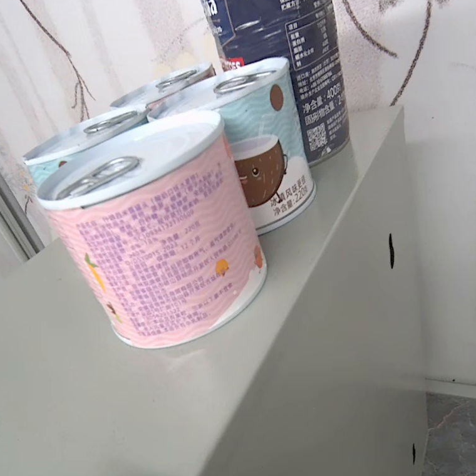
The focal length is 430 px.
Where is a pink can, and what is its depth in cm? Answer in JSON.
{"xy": [146, 208], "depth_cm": 13.8}
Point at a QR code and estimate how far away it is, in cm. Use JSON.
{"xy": [317, 137], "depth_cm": 25.5}
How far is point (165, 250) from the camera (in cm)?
14.7
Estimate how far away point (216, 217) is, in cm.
15.2
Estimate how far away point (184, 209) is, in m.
0.144
